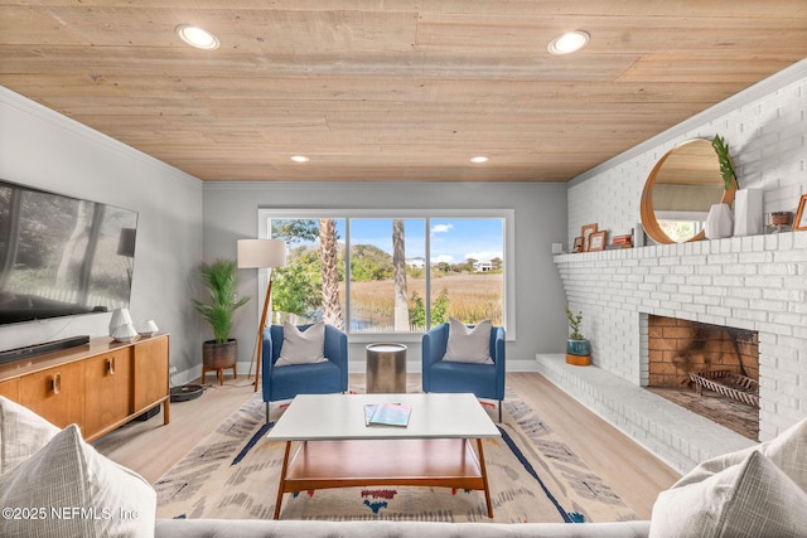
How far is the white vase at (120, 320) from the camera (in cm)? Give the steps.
Endpoints: (108, 329), (129, 313)
True span: about 20.6 cm
Span in the image = sqrt((129 - 108)^2 + (329 - 313)^2) = 26 px
Focal length: about 400 px
Depth = focal length * true span / span in the image = 400 * 20.6 / 26 = 316.9 cm
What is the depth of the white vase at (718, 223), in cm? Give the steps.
Endpoints: (719, 203), (719, 239)
True span: about 23.7 cm
Span in the image = 239 - 203 = 36 px
Depth = focal length * true span / span in the image = 400 * 23.7 / 36 = 263.3 cm
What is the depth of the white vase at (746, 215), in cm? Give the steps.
Endpoints: (748, 187), (748, 235)
True span: about 29.5 cm
Span in the image = 235 - 187 = 48 px
Depth = focal length * true span / span in the image = 400 * 29.5 / 48 = 245.8 cm
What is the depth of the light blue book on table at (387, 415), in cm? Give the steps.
Endpoints: (364, 413), (410, 415)
True span: about 27.7 cm
Span in the image = sqrt((410 - 364)^2 + (415 - 413)^2) = 46 px
Depth = focal length * true span / span in the image = 400 * 27.7 / 46 = 240.9 cm
